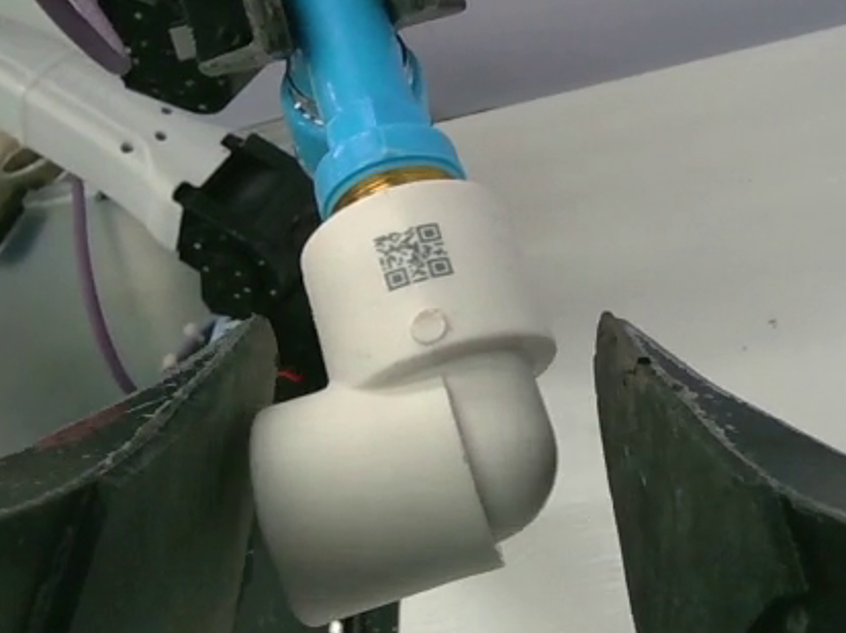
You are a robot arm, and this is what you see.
Vertically in the image, from the white elbow fitting at (397, 476) to the blue faucet at (356, 88): up or down?
Answer: up
Is the white elbow fitting at (397, 476) narrow enough for fingers limited to a 66mm opening? (Y/N)
Answer: Y
